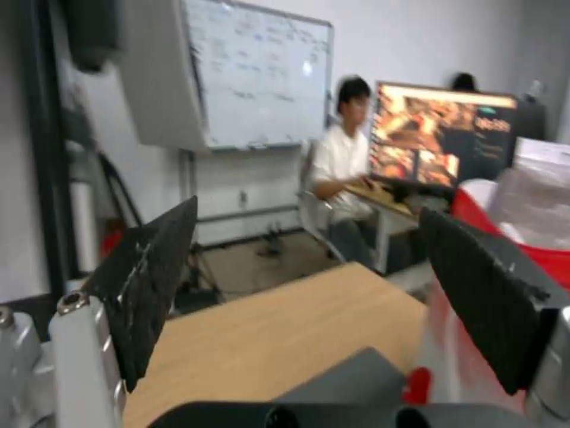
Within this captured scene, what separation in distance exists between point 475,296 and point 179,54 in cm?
151.3

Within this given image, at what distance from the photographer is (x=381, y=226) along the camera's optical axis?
5.226ft

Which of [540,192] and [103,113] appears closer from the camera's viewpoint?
[540,192]

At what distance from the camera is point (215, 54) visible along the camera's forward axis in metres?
2.567

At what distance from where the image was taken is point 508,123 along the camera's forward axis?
1.314 metres

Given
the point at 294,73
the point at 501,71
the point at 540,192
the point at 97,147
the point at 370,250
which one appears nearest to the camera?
the point at 540,192

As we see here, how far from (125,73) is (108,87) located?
3.286ft

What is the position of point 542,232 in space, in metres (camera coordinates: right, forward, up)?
(0.446, 0.490, -0.022)

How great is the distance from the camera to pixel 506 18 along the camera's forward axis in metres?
4.493

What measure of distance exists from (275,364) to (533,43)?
219.77 inches

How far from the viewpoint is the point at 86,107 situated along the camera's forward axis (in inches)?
88.79

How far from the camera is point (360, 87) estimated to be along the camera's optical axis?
2063 mm

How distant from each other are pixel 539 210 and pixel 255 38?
265.3 centimetres

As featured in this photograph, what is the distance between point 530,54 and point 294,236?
4.076 metres

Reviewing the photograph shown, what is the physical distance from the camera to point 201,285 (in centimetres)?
230.9

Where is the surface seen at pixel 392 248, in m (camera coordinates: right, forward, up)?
(0.613, 1.617, -0.135)

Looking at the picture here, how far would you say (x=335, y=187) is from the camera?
1936 mm

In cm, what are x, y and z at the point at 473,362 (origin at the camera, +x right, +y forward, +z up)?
(19.8, 29.7, -11.4)

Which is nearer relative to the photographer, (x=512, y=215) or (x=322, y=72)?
(x=512, y=215)

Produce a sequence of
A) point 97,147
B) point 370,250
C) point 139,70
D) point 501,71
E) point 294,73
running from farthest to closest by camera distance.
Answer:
1. point 501,71
2. point 294,73
3. point 97,147
4. point 370,250
5. point 139,70

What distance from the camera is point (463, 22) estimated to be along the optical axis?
4.090 meters

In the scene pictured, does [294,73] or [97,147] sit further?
[294,73]

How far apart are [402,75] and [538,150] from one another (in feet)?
12.154
